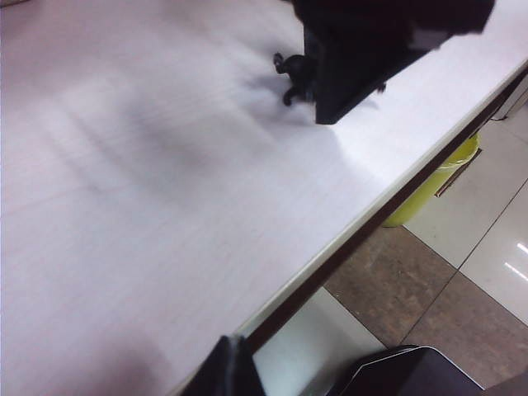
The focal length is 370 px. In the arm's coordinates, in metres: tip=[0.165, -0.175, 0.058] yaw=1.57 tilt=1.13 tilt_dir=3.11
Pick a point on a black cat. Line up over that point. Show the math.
Black cat: at (289, 73)
Where the gripper would land: (234, 381)
Gap right in the picture: about 0.019 m
Gap up in the picture: about 0.149 m
Picture right, in the arm's axes = (cos(yaw), sin(yaw)) = (cos(1.57), sin(1.57)) = (0.001, 1.000)
Picture up, in the arm's axes = (-sin(yaw), cos(yaw)) = (-1.000, 0.001)
Move = gap right * picture right + gap up * picture up = 0.019 * (0.001, 1.000) + 0.149 * (-1.000, 0.001) = (-0.149, 0.019) m
New position = tip + move = (0.165, -0.175) + (-0.149, 0.019) = (0.016, -0.156) m
Length of the move = sqrt((-0.149)^2 + 0.019^2) = 0.150 m
Lined up already (within 0.02 m)? 0.150 >= 0.02, so no
